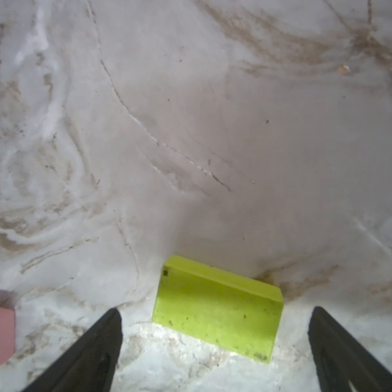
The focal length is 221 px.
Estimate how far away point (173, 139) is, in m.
0.120
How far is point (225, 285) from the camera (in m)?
0.105
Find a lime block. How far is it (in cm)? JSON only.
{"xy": [216, 315], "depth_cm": 10.6}
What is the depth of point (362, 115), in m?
0.105
